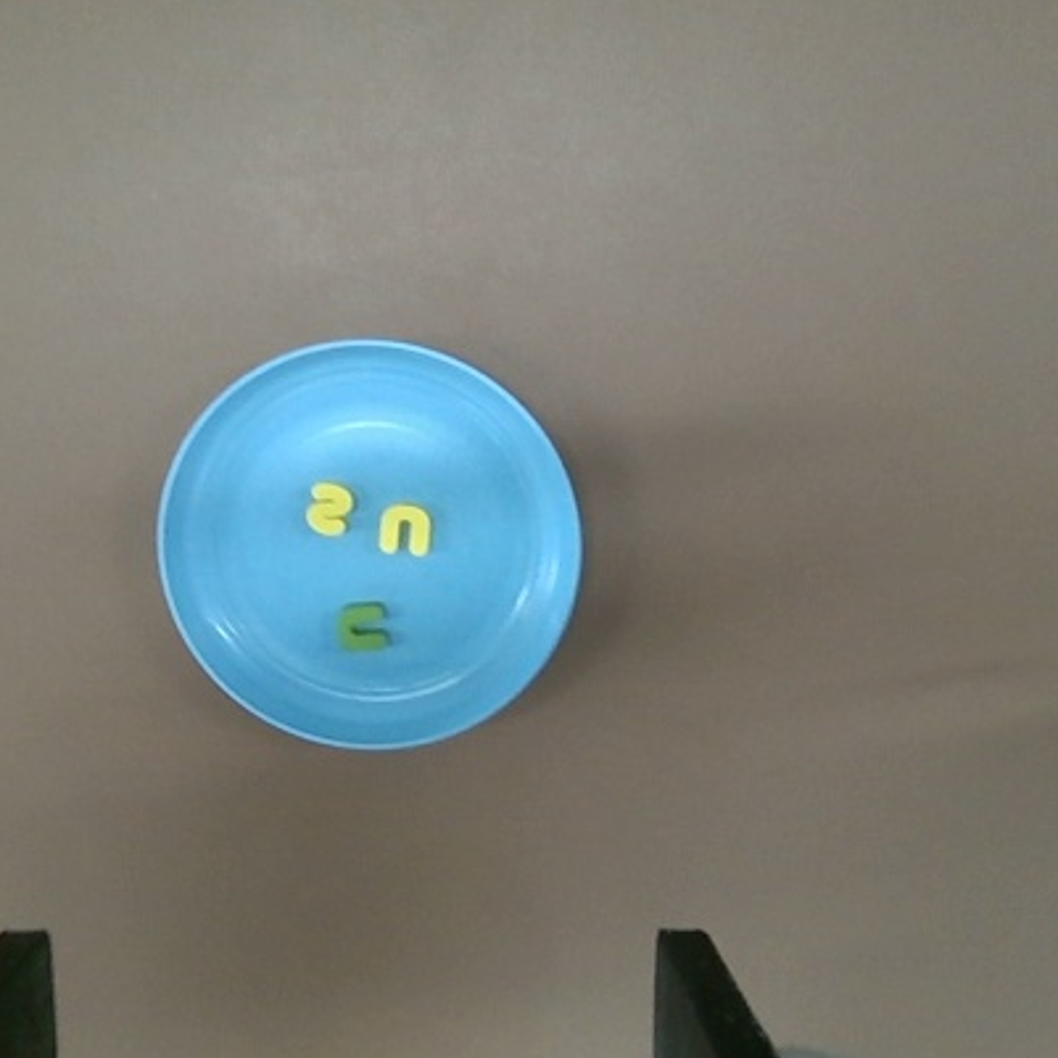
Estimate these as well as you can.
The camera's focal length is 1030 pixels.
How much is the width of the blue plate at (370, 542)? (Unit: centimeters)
19.7cm or so.
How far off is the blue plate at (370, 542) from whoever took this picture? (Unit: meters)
About 0.495m.
